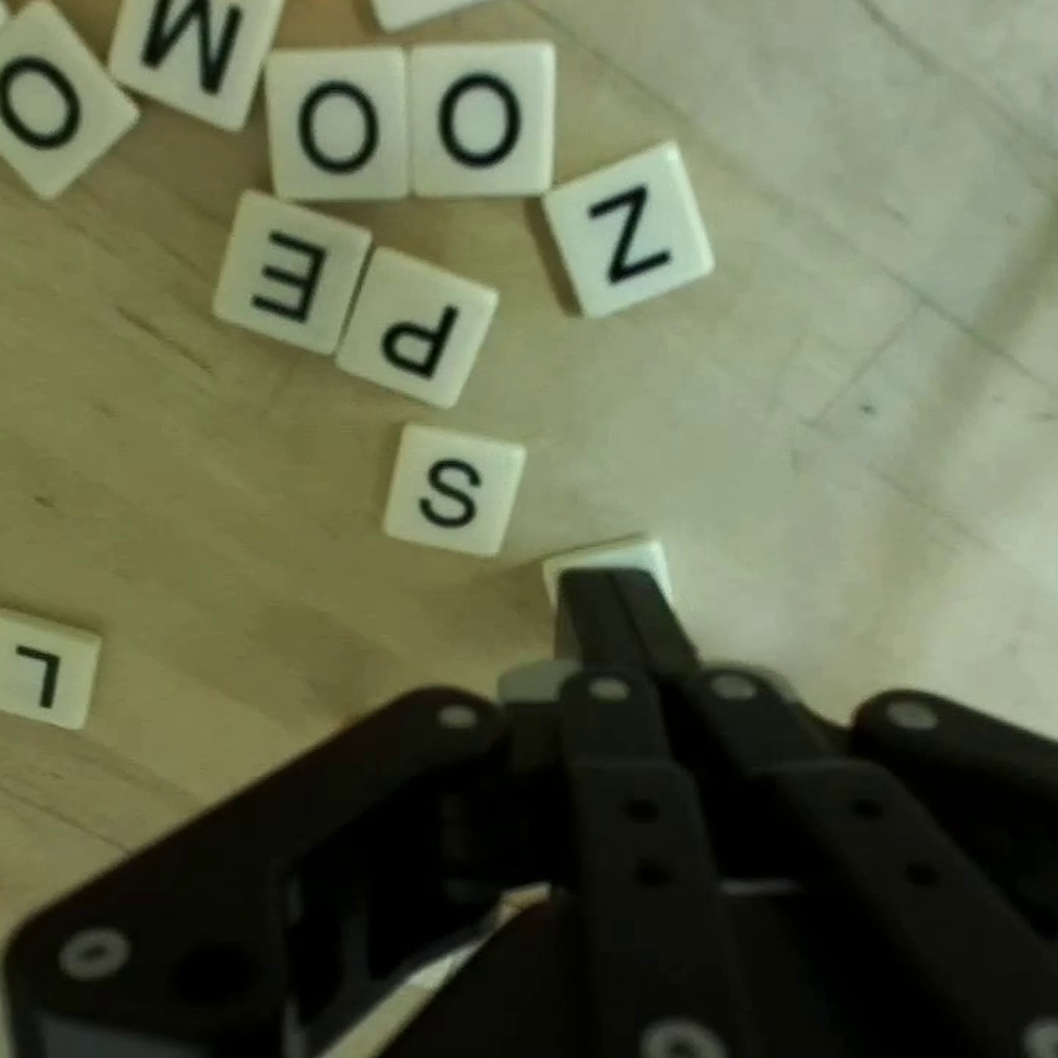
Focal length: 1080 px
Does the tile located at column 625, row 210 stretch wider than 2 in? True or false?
false

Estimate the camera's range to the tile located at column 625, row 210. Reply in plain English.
The z-distance from the camera to the tile located at column 625, row 210 is 6 in.

